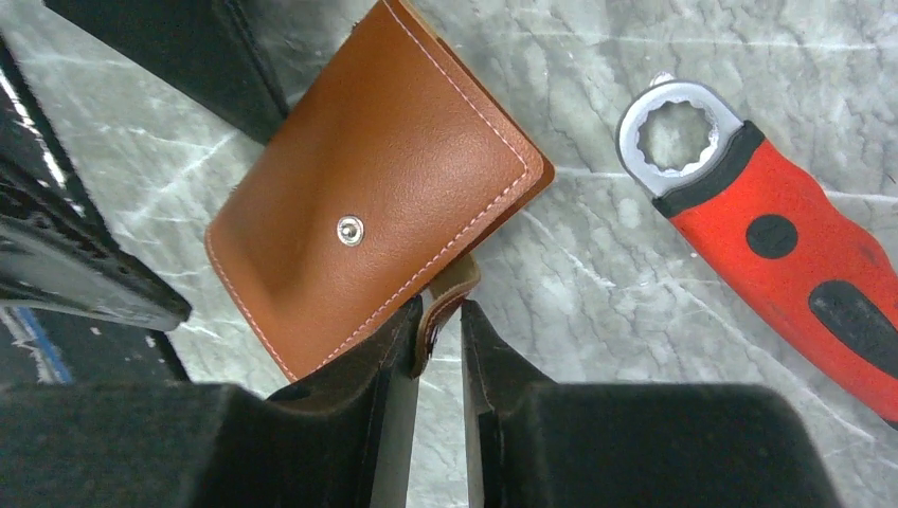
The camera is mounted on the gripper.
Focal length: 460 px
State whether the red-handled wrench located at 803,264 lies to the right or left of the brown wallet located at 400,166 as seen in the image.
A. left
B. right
B
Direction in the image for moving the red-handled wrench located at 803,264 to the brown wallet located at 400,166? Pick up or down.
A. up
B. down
A
